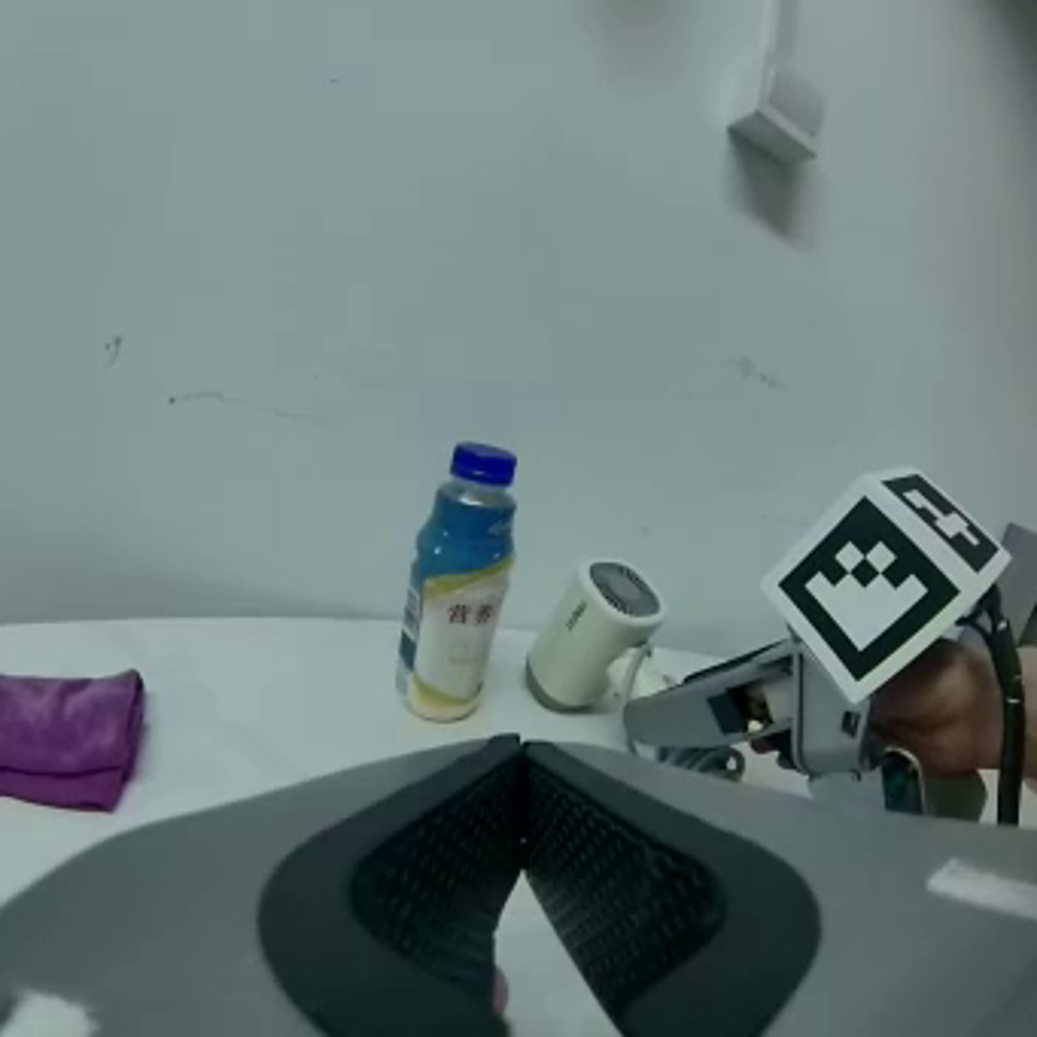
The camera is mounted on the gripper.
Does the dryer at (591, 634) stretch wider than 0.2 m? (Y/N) N
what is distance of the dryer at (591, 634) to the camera The camera is 32.3 cm from the dryer at (591, 634).
